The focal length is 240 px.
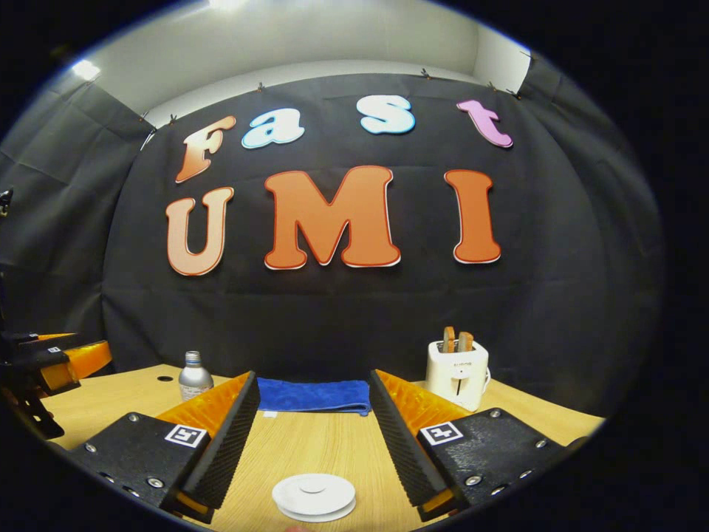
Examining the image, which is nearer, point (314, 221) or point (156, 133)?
point (314, 221)

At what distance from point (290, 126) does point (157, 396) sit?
1.038 meters

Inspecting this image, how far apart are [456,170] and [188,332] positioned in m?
1.008

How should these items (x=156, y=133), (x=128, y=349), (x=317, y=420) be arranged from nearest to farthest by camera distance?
1. (x=317, y=420)
2. (x=128, y=349)
3. (x=156, y=133)

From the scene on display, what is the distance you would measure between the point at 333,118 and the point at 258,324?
0.784 metres

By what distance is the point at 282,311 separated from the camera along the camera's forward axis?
0.597 metres

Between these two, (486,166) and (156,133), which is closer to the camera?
(486,166)

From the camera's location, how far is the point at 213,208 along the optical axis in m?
0.620

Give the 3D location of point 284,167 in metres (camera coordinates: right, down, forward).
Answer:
(-0.199, -0.343, 0.636)

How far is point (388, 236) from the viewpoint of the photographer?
601mm

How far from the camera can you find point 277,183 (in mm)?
623

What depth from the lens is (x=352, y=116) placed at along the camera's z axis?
25.51 inches

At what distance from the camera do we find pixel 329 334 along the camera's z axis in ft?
1.943

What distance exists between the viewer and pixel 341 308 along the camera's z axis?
0.595 m

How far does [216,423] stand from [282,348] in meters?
0.568

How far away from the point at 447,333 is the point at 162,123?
1.918 meters

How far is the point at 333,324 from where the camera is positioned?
594 mm

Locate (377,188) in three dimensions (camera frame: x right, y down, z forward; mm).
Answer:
(68, -236, 611)

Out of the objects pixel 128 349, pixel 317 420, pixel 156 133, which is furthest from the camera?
pixel 156 133

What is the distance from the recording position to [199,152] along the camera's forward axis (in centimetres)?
67.7

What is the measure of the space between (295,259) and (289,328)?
0.211m

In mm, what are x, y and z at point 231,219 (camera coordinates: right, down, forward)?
(-358, -160, 618)

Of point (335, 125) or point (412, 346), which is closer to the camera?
point (412, 346)
